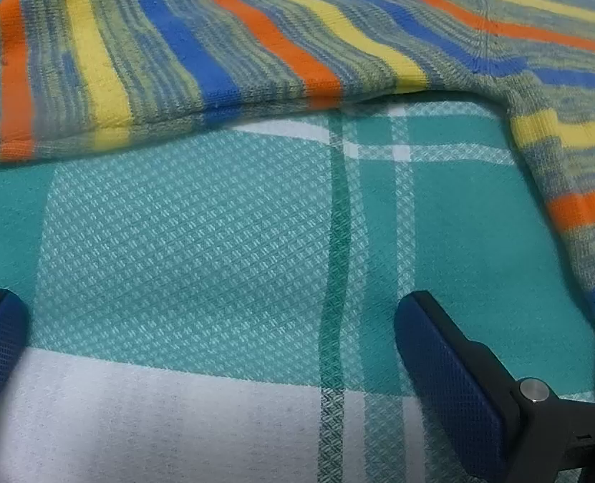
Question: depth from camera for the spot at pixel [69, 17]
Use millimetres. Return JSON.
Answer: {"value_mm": 124}

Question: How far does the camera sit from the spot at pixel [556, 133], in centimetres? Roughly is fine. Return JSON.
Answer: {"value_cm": 12}

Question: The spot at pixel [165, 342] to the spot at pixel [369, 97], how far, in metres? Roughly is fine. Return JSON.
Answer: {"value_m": 0.09}

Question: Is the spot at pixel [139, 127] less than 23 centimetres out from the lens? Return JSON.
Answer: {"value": true}

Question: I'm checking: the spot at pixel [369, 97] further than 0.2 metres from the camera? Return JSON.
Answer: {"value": false}

